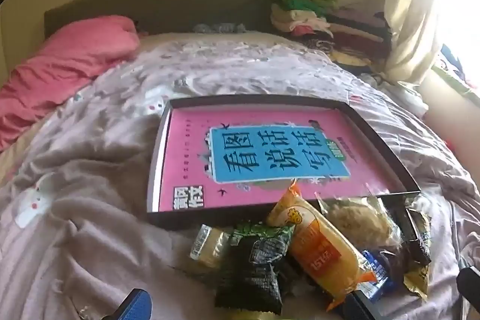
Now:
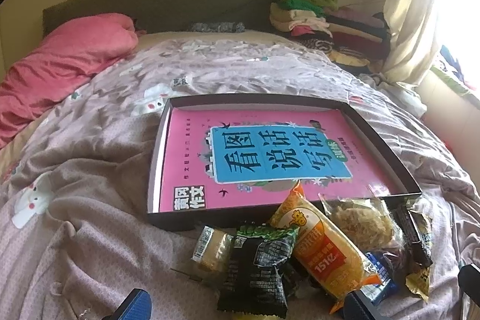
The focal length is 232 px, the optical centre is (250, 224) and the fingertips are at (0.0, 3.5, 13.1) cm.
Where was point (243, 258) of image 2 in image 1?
[239, 256]
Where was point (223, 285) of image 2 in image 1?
[220, 282]
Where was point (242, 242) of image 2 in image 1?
[239, 240]
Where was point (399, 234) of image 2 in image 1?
[396, 233]
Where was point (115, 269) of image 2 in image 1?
[116, 267]
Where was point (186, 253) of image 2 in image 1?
[184, 251]
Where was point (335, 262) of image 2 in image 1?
[330, 260]
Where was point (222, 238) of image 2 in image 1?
[219, 236]
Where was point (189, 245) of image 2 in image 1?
[187, 243]
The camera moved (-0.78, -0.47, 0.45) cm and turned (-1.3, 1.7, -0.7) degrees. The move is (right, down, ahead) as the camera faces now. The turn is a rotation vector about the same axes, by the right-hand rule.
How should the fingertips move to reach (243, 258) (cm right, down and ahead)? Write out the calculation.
Match in image 1: (239, 256)
Lens distortion: small
Without the rotation = (239, 256) rotated by (1.3, -1.7, 0.7) degrees = (232, 251)
Parallax in x = 232 - 243 = -11 px
Pixels from centre = 232 - 250 = -18 px
Depth = (focal length * move right - pixels from centre * move ahead) / parallax = (232 * (-0.78) - (-18) * 0.45) / (-11) = (-180.96 - (-8.1)) / (-11) = -172.86 / (-11) = 15.7 cm
Right of the camera = (x - centre x) * depth / focal length = (243 - 250) * 15.7 / 232 = -0.5 cm
Down from the camera = (y - centre y) * depth / focal length = (258 - 224) * 15.7 / 232 = 2.3 cm
Offset = (right, down, depth) - fingertips = (-0.5, 2.3, 15.7) - (0.0, 3.5, 13.1) = (-0.5, -1.2, 2.6) cm
Between the fingers? no
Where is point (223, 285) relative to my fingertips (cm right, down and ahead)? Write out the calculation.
Match in image 1: (220, 282)
Lens distortion: too large to triangulate
Depth by eye: about 15.2 cm
Right of the camera = (x - centre x) * depth / focal length = (223 - 250) * 15.2 / 232 = -1.8 cm
Down from the camera = (y - centre y) * depth / focal length = (285 - 224) * 15.2 / 232 = 4.0 cm
Offset = (right, down, depth) - fingertips = (-1.8, 4.0, 15.2) - (0.0, 3.5, 13.1) = (-1.8, 0.5, 2.1) cm
Between the fingers? no
